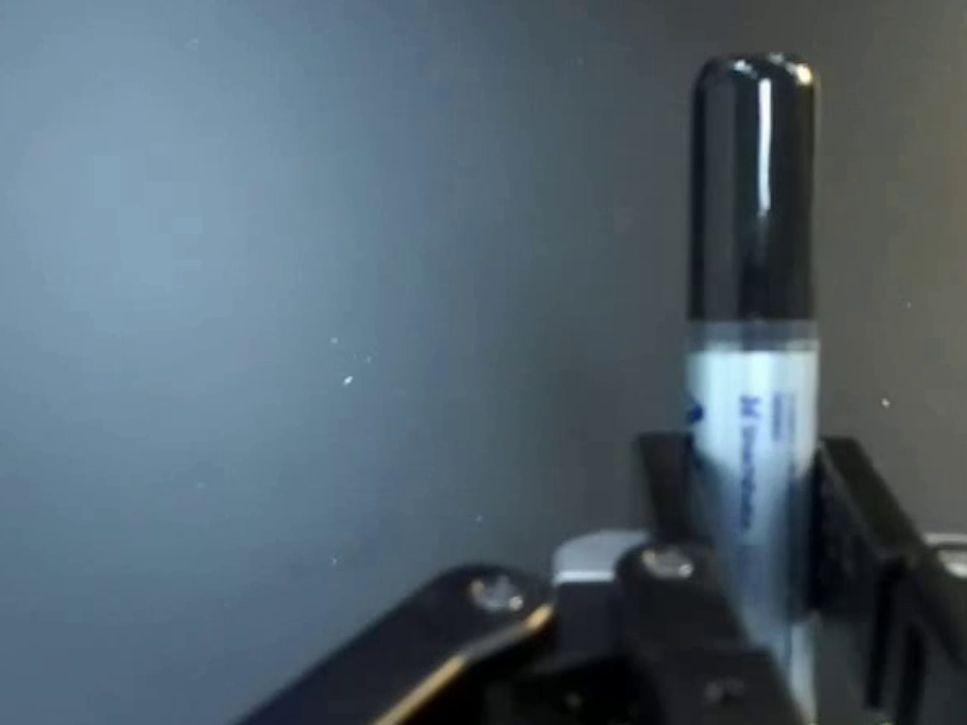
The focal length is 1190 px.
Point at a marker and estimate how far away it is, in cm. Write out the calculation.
Location: (755, 90)
Edge pixels: (687, 381), (816, 381)
Apparent span = 816 - 687 = 129 px
True span ≈ 1.8 cm
Distance from the camera = focal length × true span / apparent span = 1190 × 1.8 / 129 = 16.6 cm
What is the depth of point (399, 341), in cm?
34.7
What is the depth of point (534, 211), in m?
0.365
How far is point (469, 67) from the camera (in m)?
0.381
